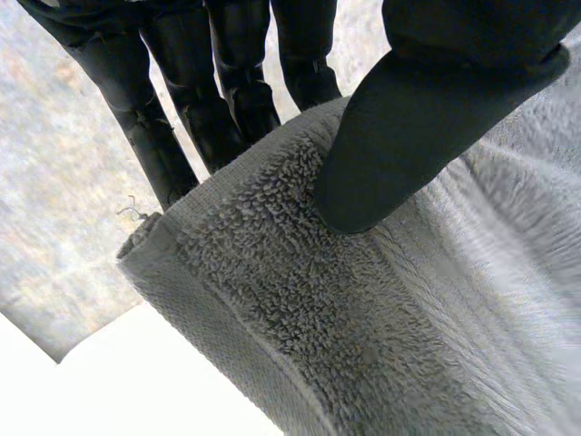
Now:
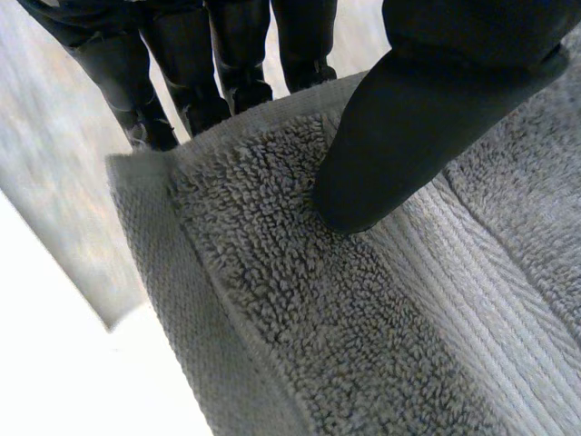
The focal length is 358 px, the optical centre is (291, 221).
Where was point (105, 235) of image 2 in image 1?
[43, 274]
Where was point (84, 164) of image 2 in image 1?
[14, 209]
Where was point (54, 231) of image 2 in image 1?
out of view
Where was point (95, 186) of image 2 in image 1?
[28, 229]
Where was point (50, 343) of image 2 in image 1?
out of view
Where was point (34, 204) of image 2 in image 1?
out of view
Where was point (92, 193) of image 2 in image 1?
[25, 235]
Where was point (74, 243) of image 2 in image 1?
[11, 285]
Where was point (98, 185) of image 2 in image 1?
[31, 228]
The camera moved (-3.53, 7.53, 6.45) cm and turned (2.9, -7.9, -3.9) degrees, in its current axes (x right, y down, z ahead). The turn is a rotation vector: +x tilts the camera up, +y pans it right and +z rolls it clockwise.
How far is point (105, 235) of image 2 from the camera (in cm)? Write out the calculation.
Match in image 1: (43, 274)
Lens distortion: small
Without the rotation = (43, 274) rotated by (-2.9, 7.9, 3.9) degrees = (105, 273)
Parallax in y = 273 - 235 = 38 px
Pixels from centre = 273 - 221 = 52 px
Depth = (focal length · move down - pixels from centre · move ahead) / parallax = (358 · 7.53 - 52 · 6.45) / 38 = (2695.74 - 335.4) / 38 = 2360.34 / 38 = 62.1 cm
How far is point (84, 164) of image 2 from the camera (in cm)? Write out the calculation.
Match in image 1: (14, 209)
Lens distortion: small
Without the rotation = (14, 209) rotated by (-2.9, 7.9, 3.9) degrees = (87, 212)
Parallax in y = 212 - 164 = 48 px
Pixels from centre = 212 - 221 = -9 px
Depth = (focal length · move down - pixels from centre · move ahead) / parallax = (358 · 7.53 - (-9) · 6.45) / 48 = (2695.74 - (-58.05)) / 48 = 2753.79 / 48 = 57.4 cm
